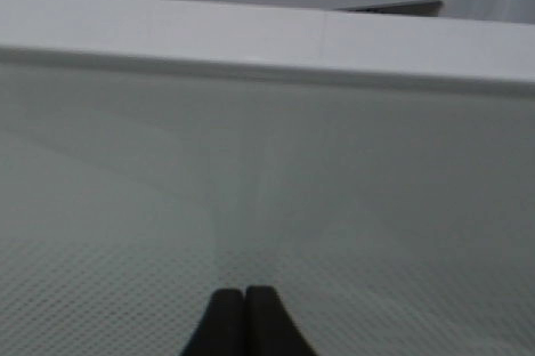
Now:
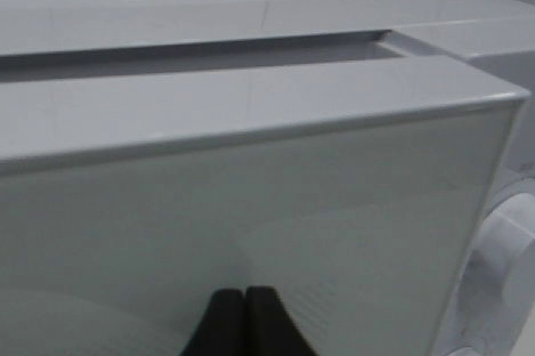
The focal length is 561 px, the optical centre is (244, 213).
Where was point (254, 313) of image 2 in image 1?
on the gripper
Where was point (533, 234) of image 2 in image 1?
out of view
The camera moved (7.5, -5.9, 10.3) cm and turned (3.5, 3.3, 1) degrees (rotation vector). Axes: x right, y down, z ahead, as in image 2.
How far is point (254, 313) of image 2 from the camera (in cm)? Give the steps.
In image 1: it moves with the camera, so can't triangulate
Depth by eye ≈ 10.4 cm
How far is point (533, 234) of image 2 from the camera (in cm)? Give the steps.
In image 1: out of view, so can't triangulate
Depth by eye ≈ 17.7 cm
